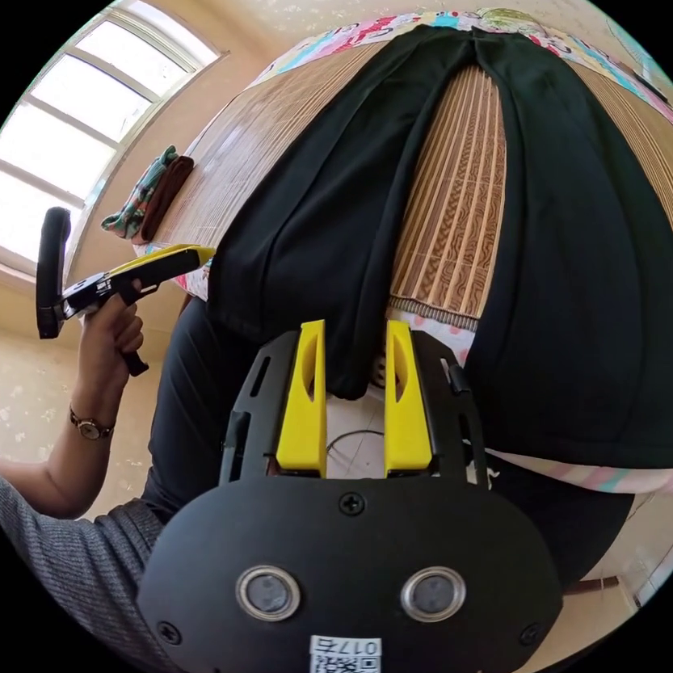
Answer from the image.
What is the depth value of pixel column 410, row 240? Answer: It's 179 mm away.
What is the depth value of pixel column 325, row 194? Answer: It's 218 mm away.
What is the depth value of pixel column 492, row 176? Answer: It's 151 mm away.
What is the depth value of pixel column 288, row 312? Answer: It's 235 mm away.
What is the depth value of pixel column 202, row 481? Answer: It's 258 mm away.
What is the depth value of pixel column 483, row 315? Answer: It's 138 mm away.
